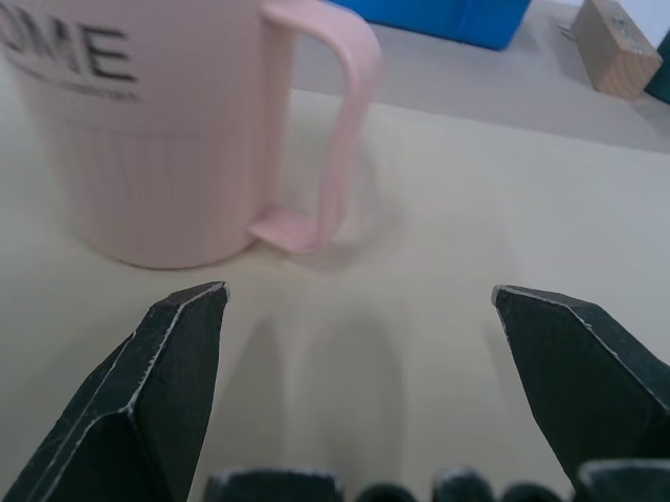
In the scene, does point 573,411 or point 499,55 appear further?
point 499,55

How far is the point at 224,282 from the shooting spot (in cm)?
10.0

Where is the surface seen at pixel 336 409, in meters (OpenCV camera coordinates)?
(0.002, 0.045, 0.116)

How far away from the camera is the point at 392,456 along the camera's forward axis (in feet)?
0.36

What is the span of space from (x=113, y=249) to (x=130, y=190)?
3.0 cm

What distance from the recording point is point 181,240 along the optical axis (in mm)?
129

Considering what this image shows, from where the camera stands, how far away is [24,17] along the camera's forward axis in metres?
0.08

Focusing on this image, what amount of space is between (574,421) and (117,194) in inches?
4.68

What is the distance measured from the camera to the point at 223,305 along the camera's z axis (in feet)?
0.32

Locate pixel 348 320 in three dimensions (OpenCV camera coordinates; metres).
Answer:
(0.006, 0.023, 0.137)

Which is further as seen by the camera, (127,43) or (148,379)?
(127,43)

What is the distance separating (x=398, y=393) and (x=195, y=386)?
0.221 feet

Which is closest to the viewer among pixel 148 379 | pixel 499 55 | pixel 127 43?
pixel 148 379

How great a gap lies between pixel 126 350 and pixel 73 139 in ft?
0.21

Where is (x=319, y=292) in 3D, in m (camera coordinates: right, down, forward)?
(-0.003, 0.014, 0.144)

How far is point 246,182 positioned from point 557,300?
0.09m

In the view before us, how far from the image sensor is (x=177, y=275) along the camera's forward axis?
5.46 inches

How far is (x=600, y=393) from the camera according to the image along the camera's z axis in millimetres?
66

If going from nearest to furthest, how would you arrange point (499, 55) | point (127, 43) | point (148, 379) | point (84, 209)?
point (148, 379) → point (127, 43) → point (84, 209) → point (499, 55)

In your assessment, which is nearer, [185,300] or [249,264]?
[185,300]

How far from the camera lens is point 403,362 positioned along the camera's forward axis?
5.10 inches

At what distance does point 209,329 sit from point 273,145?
6.4cm

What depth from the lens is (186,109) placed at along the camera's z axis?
0.10m
